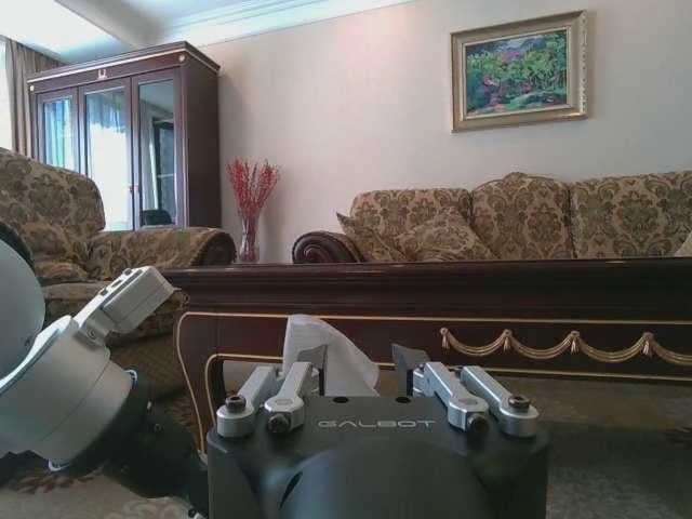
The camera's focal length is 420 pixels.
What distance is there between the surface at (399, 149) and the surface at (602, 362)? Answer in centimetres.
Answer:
About 239.5 centimetres.
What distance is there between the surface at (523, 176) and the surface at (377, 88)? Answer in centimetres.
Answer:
About 117.8 centimetres.
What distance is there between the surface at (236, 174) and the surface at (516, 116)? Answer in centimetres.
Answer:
About 191.4 centimetres.
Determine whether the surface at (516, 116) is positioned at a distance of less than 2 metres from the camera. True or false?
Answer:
False.
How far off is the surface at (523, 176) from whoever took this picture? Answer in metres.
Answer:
About 2.514 metres.
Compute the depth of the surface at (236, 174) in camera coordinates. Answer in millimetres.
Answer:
About 3021 millimetres.
